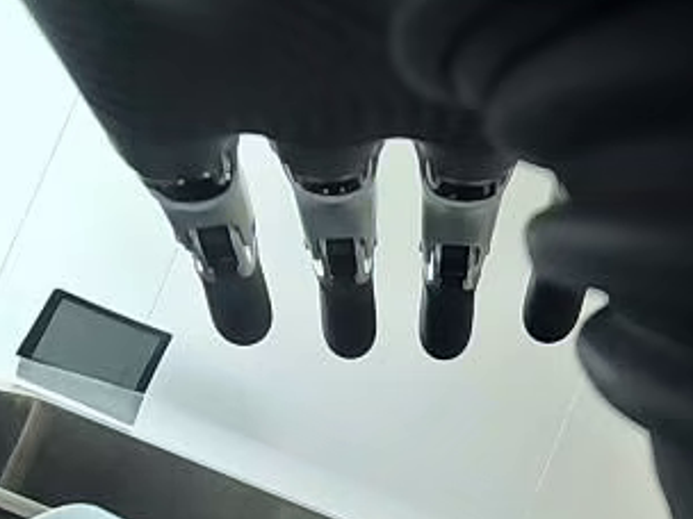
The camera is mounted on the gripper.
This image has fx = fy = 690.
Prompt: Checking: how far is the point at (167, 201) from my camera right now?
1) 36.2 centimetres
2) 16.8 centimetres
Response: 2

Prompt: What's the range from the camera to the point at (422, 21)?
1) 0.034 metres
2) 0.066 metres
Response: 2

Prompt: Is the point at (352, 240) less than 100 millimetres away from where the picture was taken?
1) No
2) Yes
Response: 1

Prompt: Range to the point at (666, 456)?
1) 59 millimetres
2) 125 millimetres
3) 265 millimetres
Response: 1

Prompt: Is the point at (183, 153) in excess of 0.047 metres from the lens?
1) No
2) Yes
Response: 2

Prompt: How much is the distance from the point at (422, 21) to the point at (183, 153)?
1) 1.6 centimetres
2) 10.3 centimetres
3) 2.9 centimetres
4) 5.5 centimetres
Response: 4

